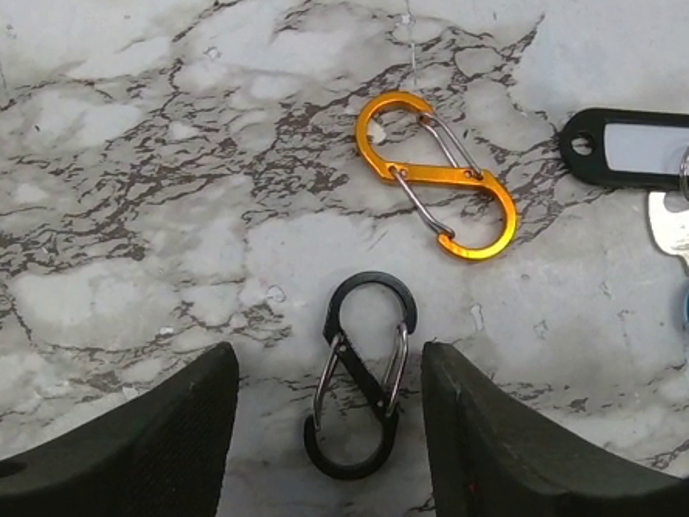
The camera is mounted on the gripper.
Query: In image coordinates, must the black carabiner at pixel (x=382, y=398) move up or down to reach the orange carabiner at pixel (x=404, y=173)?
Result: up
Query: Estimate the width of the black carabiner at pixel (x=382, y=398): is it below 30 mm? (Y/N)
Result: Y
